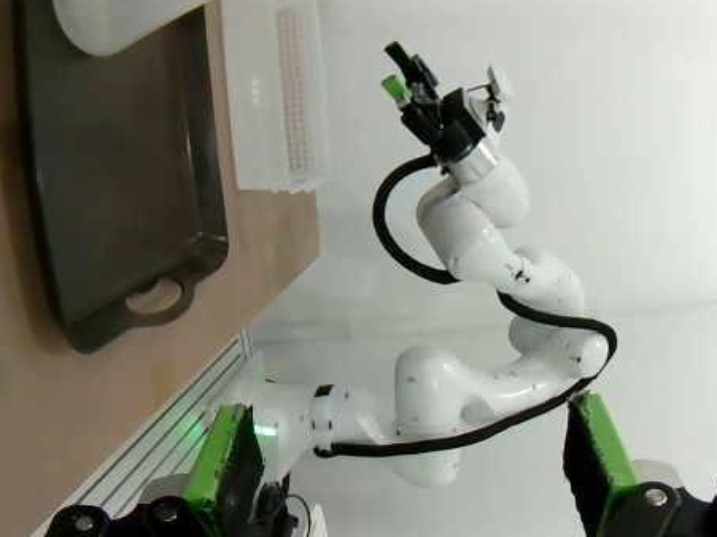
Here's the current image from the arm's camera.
I need the actual distance from the point at (x=202, y=178) to the tray at pixel (x=124, y=185), not the on-screen one. Answer in m. Answer in JSON.

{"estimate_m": 0.133}

Figure out the depth difference between the tray at pixel (x=124, y=185) and the closer point at (x=69, y=35)
Answer in m. Answer in JSON.

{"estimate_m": 0.109}

Report the depth value at the point at (x=170, y=191). Answer in m. Answer in JSON.

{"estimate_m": 0.557}

Depth of the point at (x=582, y=19) from the viewer? Answer in m. Answer in JSON.

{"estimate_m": 1.408}

From the camera, how far is the point at (x=350, y=270)? Answer in m. Answer in JSON.

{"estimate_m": 1.777}

I want to know how far the point at (x=202, y=178) is from the camera. Answer in m. Answer in JSON.

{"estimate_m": 0.603}

How far is the point at (x=582, y=19) from the point at (x=69, y=35)? Answer in m. Answer in JSON.

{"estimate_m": 1.428}

Please tell me the depth of the point at (x=375, y=523) as seen from the camera. Answer in m. Answer in JSON.

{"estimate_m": 2.007}

